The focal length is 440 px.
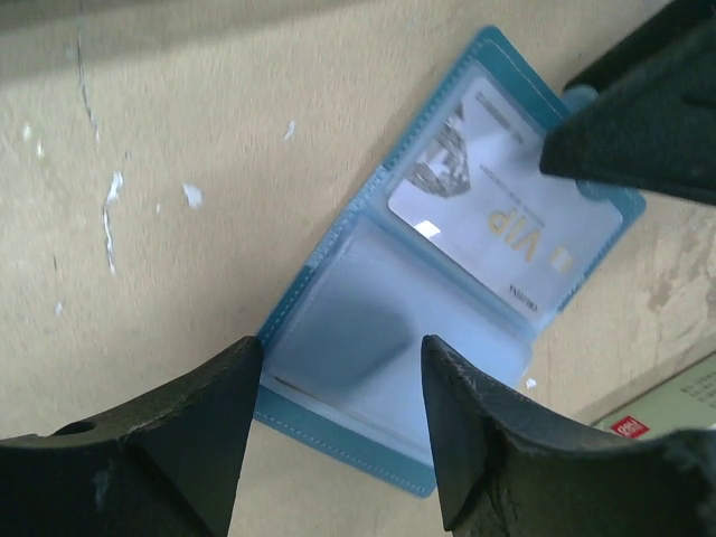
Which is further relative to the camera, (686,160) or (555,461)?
(686,160)

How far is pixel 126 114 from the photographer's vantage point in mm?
125

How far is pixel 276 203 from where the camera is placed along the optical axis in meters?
0.144

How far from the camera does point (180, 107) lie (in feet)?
0.421

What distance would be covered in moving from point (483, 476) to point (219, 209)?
0.354ft

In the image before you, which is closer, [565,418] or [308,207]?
[565,418]

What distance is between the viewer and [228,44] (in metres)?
0.128

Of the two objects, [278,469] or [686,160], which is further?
[278,469]

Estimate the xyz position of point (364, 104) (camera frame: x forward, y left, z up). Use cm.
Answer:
(14.5, 0.0, 5.6)

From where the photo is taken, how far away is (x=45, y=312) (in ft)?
0.430

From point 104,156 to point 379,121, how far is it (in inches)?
3.38

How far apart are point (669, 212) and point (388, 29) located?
0.509 feet

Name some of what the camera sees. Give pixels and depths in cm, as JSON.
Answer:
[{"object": "pale grey-white credit card", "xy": [503, 206], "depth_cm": 15.9}]

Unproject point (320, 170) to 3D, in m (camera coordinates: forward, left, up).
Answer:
(0.146, 0.014, 0.034)

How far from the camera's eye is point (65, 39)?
4.56 inches

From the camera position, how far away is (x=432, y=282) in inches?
6.14

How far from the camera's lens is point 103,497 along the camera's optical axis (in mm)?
56
